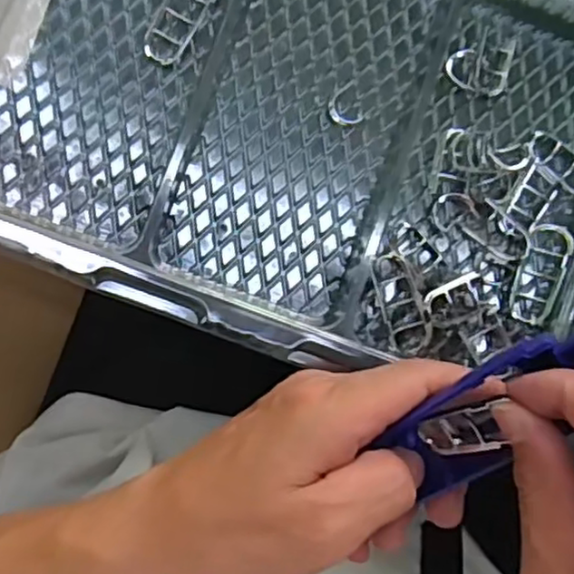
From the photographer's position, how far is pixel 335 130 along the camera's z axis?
34.6cm

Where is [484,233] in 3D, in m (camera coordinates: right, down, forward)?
(0.104, -0.029, 0.358)

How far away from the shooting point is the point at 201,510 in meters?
0.26

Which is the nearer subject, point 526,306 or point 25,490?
point 526,306

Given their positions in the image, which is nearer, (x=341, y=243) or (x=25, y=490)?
(x=341, y=243)

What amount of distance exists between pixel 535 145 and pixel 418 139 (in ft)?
0.20

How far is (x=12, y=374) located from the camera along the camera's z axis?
1.640 feet

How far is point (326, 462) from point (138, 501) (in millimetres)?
81

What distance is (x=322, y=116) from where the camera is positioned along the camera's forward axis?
345 mm

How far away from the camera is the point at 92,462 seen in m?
0.43

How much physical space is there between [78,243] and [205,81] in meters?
0.10

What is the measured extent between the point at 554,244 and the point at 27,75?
287 millimetres

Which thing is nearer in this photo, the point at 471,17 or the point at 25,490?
the point at 471,17

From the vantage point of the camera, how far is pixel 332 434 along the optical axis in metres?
0.26

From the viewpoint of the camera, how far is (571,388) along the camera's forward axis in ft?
0.77

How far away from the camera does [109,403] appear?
45.7 cm

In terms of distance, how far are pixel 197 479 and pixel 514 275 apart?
19.8 cm

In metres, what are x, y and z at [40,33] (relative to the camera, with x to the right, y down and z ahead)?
(-0.126, -0.130, 0.323)

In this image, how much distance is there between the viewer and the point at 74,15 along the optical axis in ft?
1.06

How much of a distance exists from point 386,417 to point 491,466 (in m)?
0.05

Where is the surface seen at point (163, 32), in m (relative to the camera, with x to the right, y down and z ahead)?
(-0.063, -0.130, 0.326)
